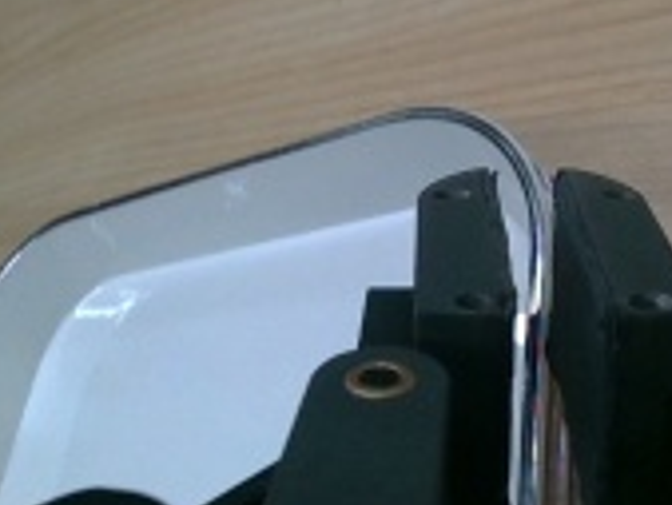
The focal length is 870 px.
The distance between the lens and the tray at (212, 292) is 19.4 cm.
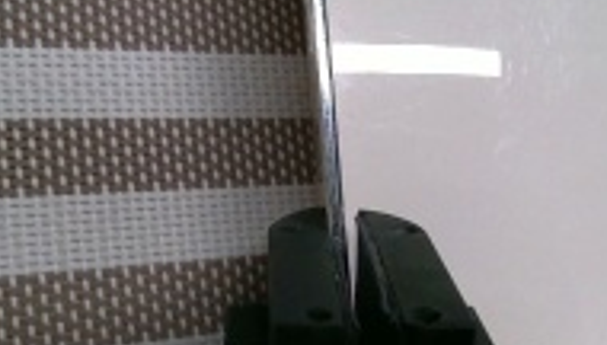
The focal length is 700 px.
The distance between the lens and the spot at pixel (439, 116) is 11.6 cm.
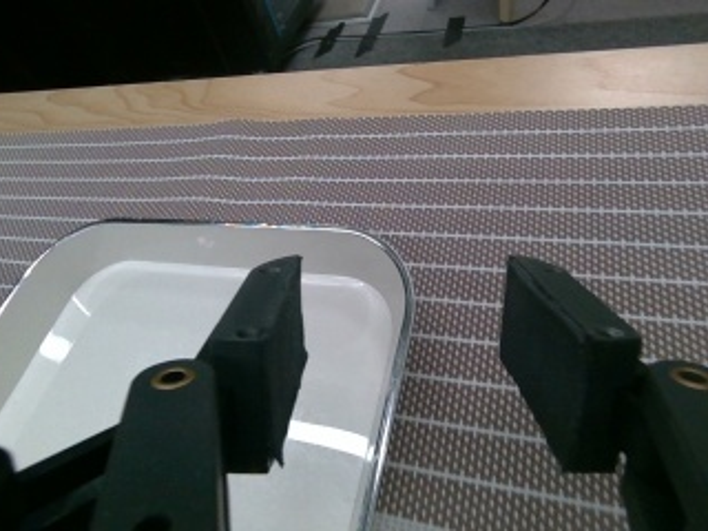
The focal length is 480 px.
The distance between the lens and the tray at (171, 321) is 17.7 cm.
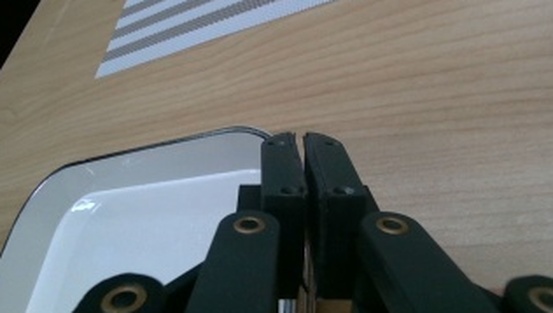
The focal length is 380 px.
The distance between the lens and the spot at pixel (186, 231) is 15.8 cm.
